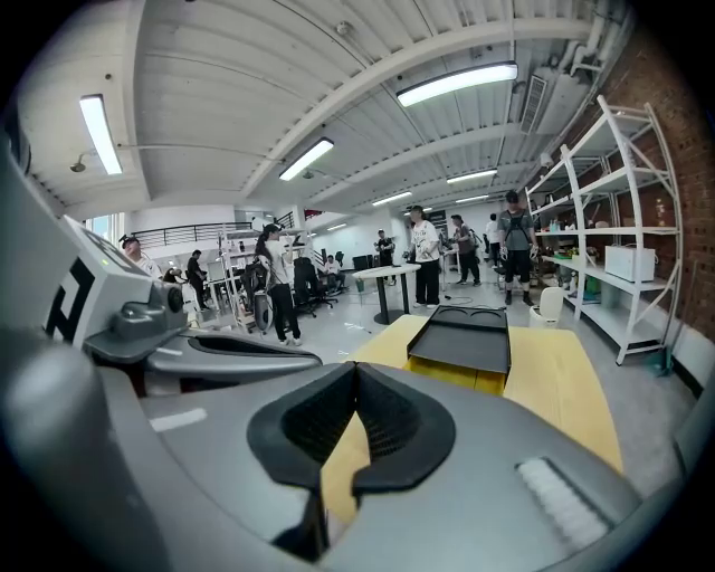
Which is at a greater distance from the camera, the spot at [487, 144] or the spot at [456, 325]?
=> spot at [487, 144]
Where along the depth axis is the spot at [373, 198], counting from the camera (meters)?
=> 9.97
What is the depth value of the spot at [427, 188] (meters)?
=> 9.05
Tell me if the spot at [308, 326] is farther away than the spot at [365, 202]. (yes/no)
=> no
